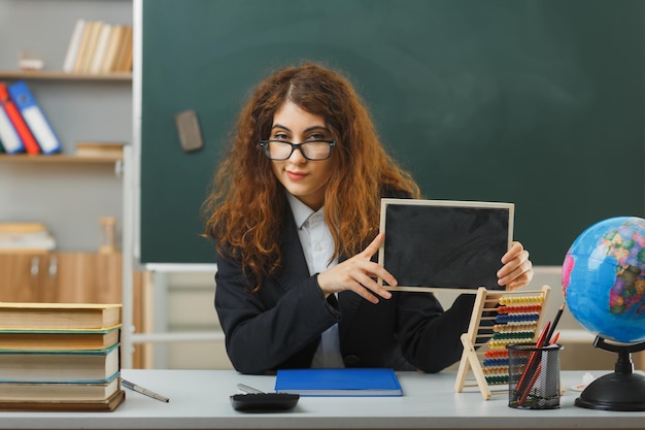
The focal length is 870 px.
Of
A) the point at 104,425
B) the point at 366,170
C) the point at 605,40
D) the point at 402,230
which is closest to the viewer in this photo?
the point at 104,425

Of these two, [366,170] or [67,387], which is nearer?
[67,387]

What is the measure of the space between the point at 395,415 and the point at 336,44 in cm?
237

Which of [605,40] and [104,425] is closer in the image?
[104,425]

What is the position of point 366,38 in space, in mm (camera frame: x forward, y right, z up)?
(3605, 182, 732)

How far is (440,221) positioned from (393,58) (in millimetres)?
1966

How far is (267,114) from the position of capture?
7.39 ft

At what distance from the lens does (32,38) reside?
480cm

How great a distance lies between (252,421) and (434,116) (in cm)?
235

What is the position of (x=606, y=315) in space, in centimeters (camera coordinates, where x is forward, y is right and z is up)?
(154, 50, -18)

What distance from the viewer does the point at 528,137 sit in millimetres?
3607

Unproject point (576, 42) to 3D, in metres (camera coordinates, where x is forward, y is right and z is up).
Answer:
(3.60, 1.05, 0.71)

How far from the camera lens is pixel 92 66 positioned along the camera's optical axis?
4.58 metres

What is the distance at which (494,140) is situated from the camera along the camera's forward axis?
361cm

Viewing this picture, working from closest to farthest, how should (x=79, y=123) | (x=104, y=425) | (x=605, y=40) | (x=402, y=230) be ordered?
(x=104, y=425)
(x=402, y=230)
(x=605, y=40)
(x=79, y=123)

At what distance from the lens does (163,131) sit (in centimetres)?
360

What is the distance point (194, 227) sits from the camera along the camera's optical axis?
3.60m

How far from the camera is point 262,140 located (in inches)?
87.0

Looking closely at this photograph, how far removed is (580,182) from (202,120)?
1.59 m

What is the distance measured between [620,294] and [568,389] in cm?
35

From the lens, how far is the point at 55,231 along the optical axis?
486 cm

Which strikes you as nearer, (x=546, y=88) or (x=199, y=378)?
(x=199, y=378)

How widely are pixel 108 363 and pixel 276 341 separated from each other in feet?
1.61
